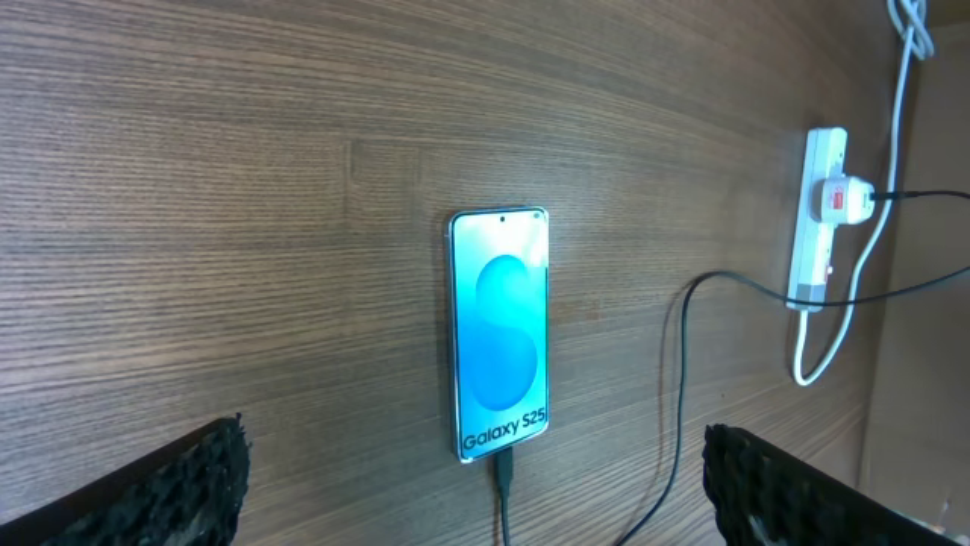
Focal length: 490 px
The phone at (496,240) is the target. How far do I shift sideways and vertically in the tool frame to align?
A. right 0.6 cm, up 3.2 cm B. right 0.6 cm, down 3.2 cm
B

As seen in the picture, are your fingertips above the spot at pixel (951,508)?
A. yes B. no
A

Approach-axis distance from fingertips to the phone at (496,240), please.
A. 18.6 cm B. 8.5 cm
A

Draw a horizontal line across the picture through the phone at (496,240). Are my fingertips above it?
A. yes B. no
B

